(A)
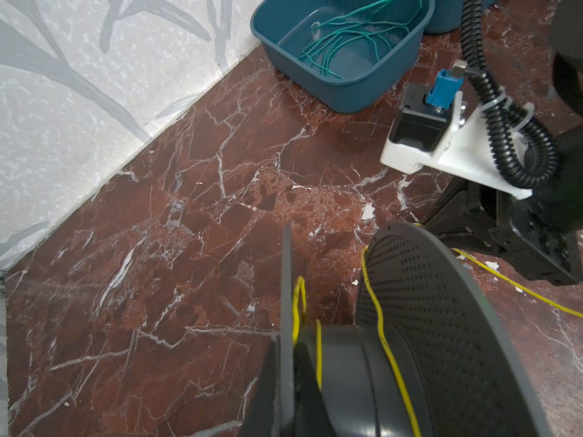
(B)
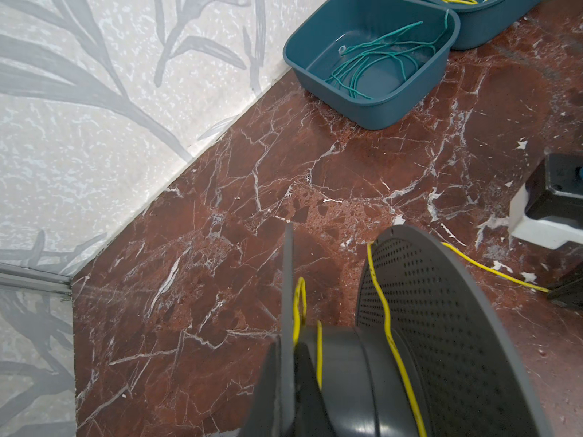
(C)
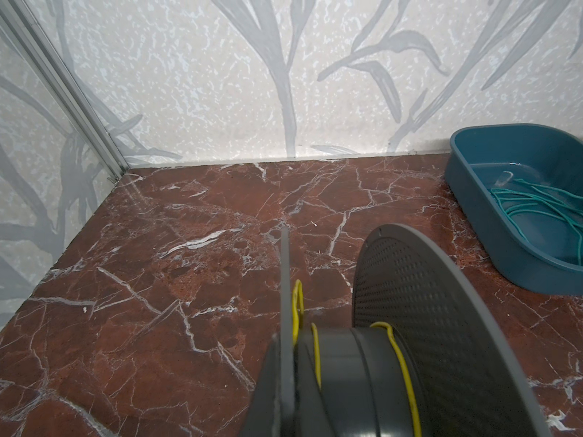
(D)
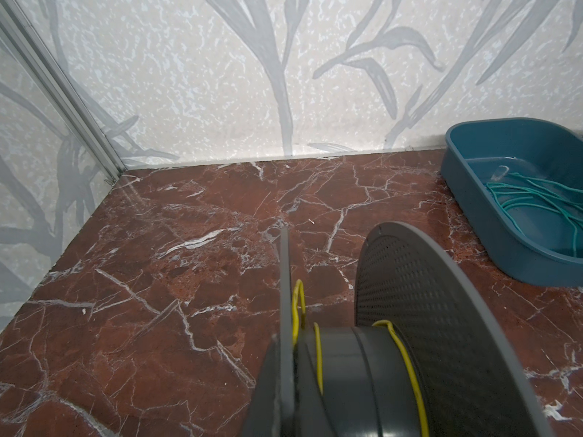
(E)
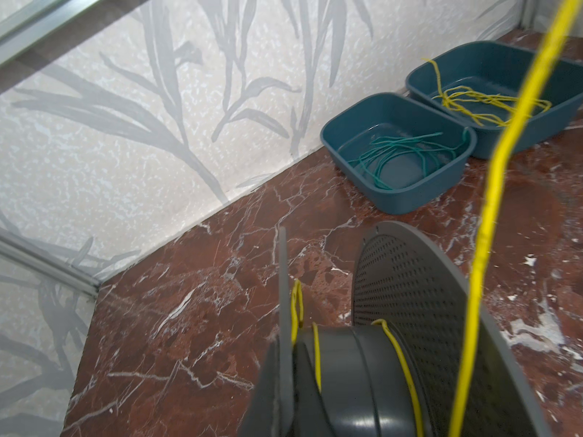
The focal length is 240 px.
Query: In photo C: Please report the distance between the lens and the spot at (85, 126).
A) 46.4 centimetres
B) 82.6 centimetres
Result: A) 46.4 centimetres
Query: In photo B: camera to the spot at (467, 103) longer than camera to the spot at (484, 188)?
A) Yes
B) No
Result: A) Yes
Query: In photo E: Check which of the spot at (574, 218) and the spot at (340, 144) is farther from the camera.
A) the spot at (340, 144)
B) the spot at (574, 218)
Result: A) the spot at (340, 144)
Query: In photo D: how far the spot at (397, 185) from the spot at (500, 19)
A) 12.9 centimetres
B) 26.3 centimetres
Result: B) 26.3 centimetres
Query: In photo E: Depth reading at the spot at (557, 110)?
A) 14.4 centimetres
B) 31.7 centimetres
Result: B) 31.7 centimetres
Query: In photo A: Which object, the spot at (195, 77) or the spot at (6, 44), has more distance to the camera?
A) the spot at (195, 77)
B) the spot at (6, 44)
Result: A) the spot at (195, 77)
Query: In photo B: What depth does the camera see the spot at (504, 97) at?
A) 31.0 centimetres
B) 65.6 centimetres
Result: A) 31.0 centimetres
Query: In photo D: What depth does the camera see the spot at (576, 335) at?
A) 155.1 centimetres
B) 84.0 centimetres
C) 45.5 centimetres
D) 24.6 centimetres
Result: D) 24.6 centimetres
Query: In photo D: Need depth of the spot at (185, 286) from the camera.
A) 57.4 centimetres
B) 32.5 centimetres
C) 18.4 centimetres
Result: B) 32.5 centimetres
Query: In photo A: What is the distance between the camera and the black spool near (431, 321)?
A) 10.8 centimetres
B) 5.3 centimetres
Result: A) 10.8 centimetres
